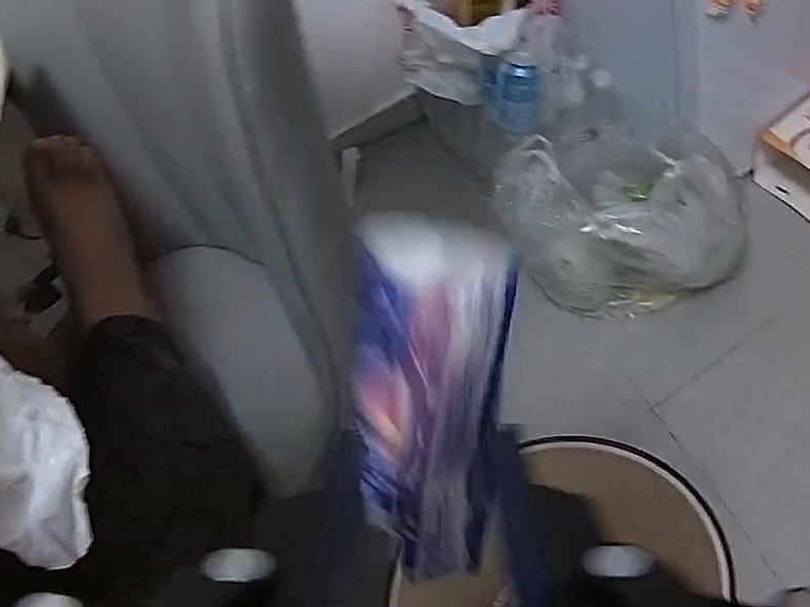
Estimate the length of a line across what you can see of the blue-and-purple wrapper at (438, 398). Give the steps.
Real span ~ 2.8 cm
Opposite edges: (354, 395), (499, 401)
Span in the image = sqrt((499 - 354)**2 + (401 - 395)**2) = 145 px
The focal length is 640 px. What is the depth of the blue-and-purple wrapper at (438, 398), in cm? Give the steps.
Distance from the camera = focal length * real span / span in the image = 640 * 2.8 / 145 = 12.4 cm
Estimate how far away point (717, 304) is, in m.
0.92
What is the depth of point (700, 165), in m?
0.74
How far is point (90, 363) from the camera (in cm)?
48.5
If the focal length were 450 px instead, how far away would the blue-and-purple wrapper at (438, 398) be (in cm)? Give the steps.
Distance from the camera = focal length * real span / span in the image = 450 * 2.8 / 145 = 8.7 cm
